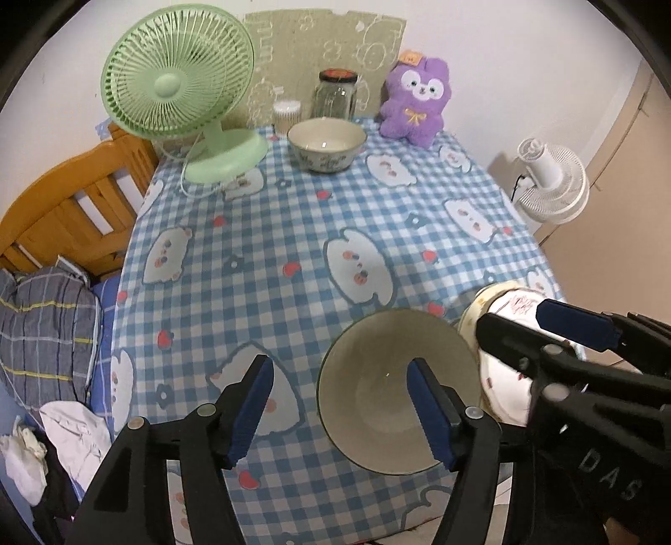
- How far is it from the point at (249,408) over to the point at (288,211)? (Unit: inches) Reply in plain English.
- The distance of the point at (249,408) from the point at (288,211) is about 12.5 in.
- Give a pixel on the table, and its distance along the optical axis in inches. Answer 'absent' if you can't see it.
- (293,234), 13.2 in
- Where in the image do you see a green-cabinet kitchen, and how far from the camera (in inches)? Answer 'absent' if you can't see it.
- absent
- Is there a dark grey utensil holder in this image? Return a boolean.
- false
